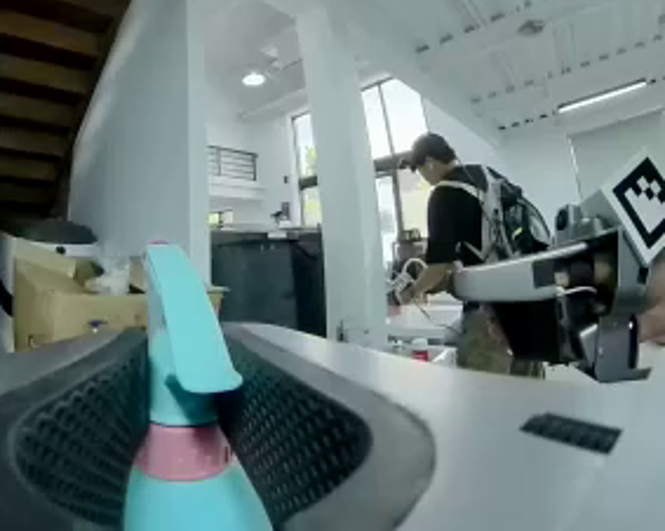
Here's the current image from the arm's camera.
(1) the camera and the spot at (384, 337) more than 1 metre apart? Reply YES or NO.
Solution: YES
(2) how far away is the spot at (337, 97) from the camera in this shot
Solution: 1.89 metres
(3) Depth of the spot at (36, 233) from the viewer?
Solution: 1.31 metres
(4) How far is the spot at (22, 175) from where the picture was taken?
Solution: 1.80 metres
(5) What's farther from the viewpoint: the spot at (482, 5) or the spot at (311, 52)?
Solution: the spot at (482, 5)
